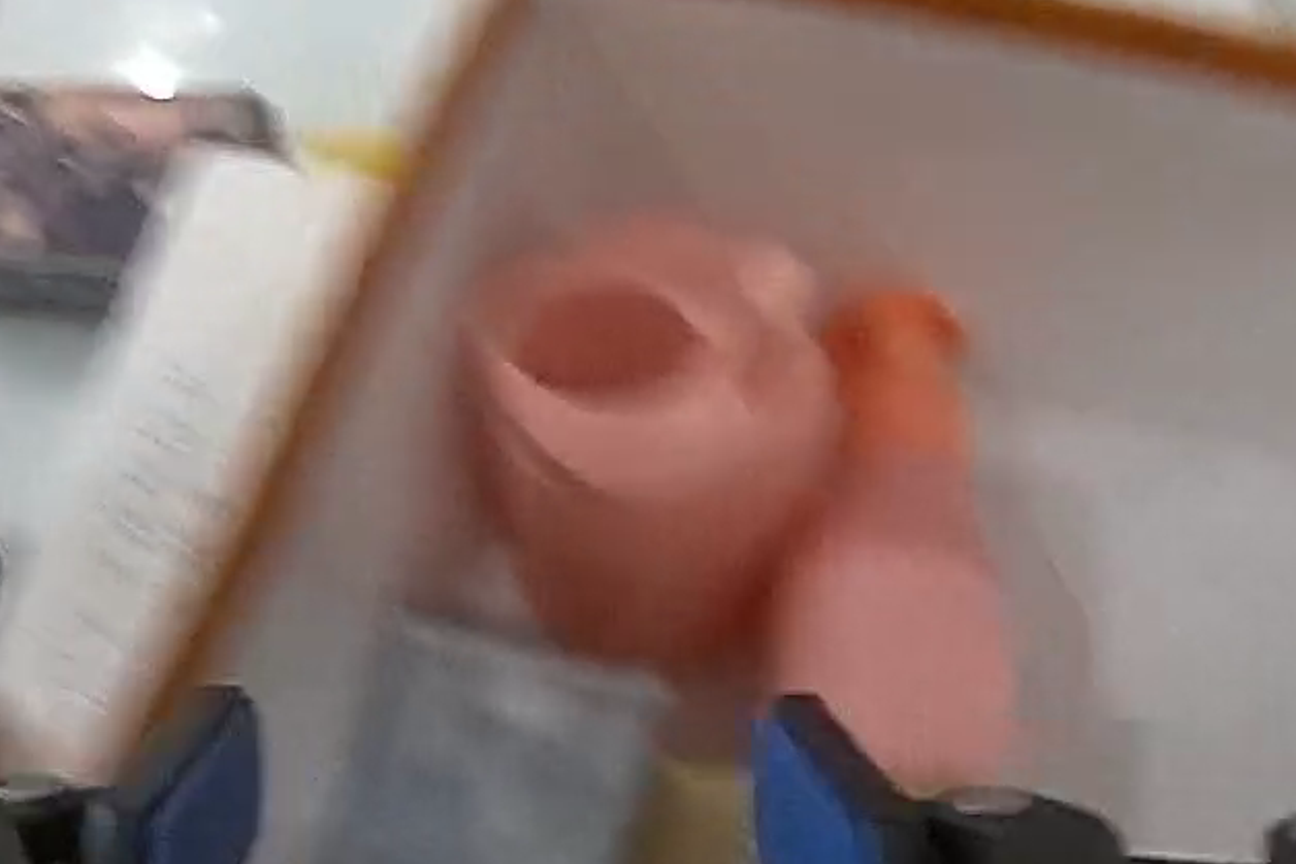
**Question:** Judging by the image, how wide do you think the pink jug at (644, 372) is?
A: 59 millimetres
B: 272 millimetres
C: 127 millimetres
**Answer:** A

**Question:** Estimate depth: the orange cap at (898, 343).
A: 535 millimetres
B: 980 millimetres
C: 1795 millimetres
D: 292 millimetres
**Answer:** D

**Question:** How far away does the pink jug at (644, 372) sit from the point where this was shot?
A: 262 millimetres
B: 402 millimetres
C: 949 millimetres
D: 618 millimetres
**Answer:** A

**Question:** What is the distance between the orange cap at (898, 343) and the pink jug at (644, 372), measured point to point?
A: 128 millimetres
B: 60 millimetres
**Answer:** B

